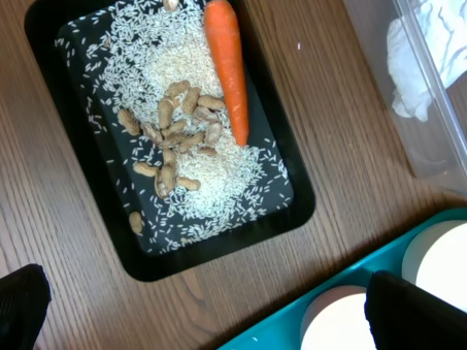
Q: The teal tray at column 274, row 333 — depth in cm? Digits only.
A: 34.8
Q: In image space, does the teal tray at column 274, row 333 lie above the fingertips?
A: no
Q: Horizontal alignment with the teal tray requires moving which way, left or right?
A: right
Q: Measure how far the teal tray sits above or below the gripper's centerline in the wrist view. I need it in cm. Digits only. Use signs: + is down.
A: 24.0
